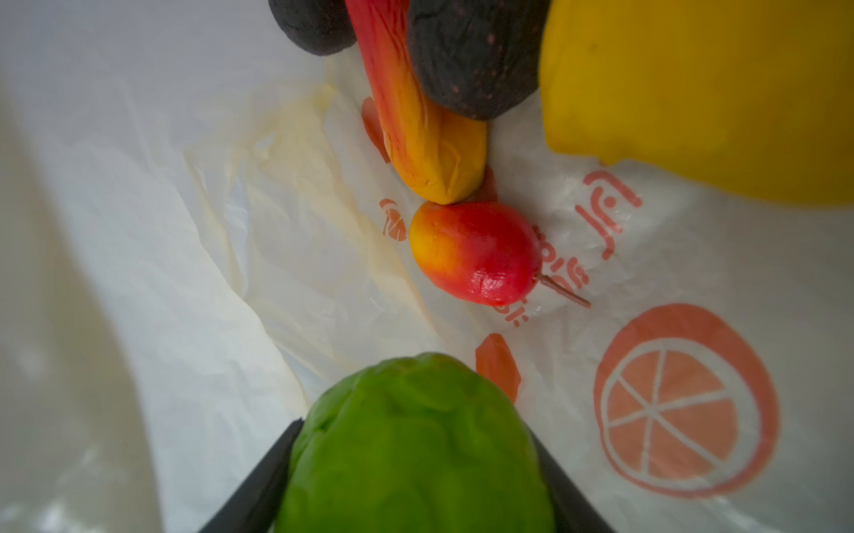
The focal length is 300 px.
Prompt: More than 3 cm wide: is that true of the red-yellow mango at (477, 254)? Reply YES or NO.
Response: YES.

Prompt: Depth check: which is nearer the camera, the dark avocado at (472, 59) or the orange mango at (424, 138)?
Response: dark avocado

